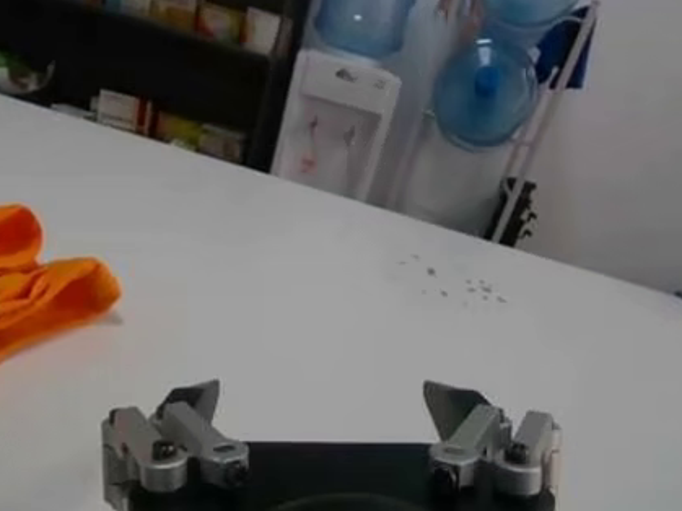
The camera sees the point at (95,26) at a depth of 1.77 m.
The camera sees the point at (12,113) at a depth of 0.61 m.
The camera sees the point at (676,443) at a depth of 0.38 m.
